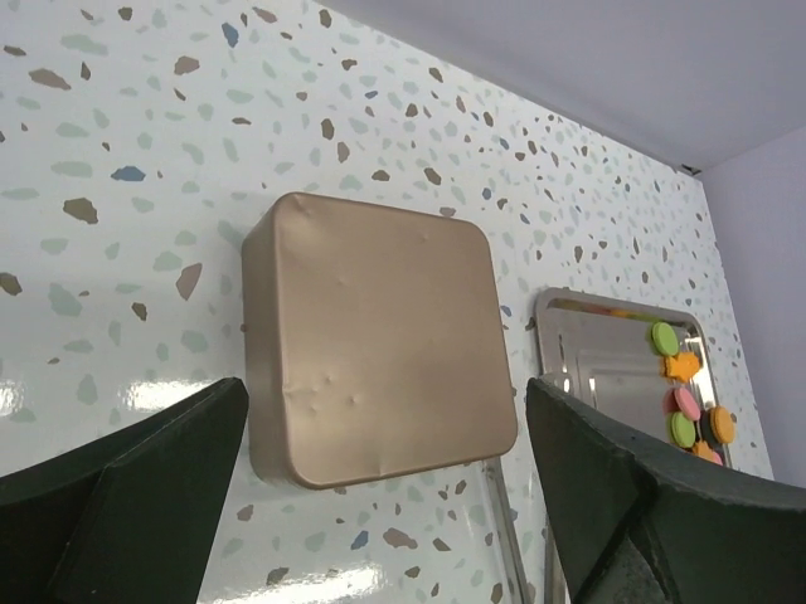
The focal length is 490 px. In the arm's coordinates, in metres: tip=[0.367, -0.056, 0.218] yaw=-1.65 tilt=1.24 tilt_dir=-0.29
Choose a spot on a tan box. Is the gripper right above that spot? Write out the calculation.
Tan box: pixel (379, 371)
Where the gripper would land: (221, 433)
Gap right in the picture ≈ 0.078 m
Gap up in the picture ≈ 0.037 m
Picture right, in the arm's axes = (cos(yaw), sin(yaw)) = (cos(-1.65), sin(-1.65)) = (-0.079, -0.997)
Picture up, in the arm's axes = (-sin(yaw), cos(yaw)) = (0.997, -0.079)
Move = gap right × picture right + gap up × picture up = 0.078 × (-0.079, -0.997) + 0.037 × (0.997, -0.079) = (0.031, -0.081) m
Target = tip + move = (0.367, -0.056) + (0.031, -0.081) = (0.398, -0.137) m
Length of the move = √(0.031² + (-0.081)²) = 0.087 m
Lined up (within 0.02 m)? 0.087 ≥ 0.02, so no
